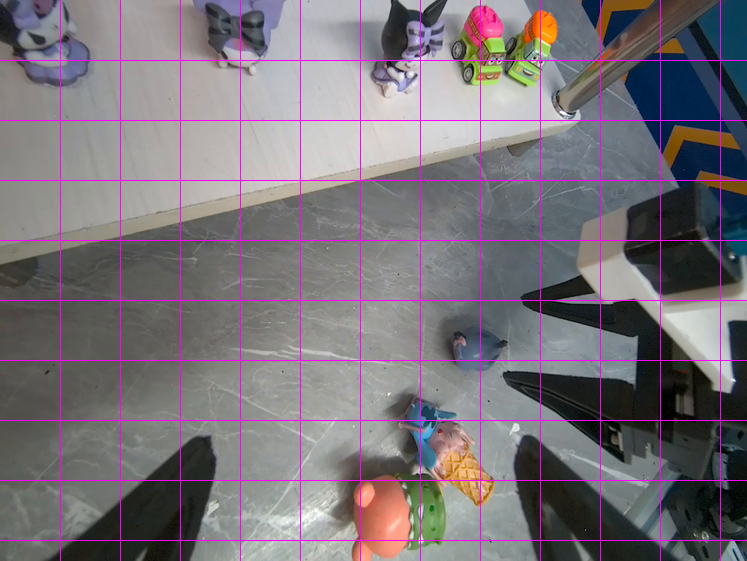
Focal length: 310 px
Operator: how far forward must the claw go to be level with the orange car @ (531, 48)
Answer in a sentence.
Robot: The axial distance from the jaws to the orange car @ (531, 48) is 0.266 m.
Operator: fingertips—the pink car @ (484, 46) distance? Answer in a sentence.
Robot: Distance from the claw tips to the pink car @ (484, 46) is estimated at 0.293 m.
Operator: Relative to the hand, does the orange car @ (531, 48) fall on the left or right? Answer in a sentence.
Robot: Compared with the jaws, the orange car @ (531, 48) is off to the right.
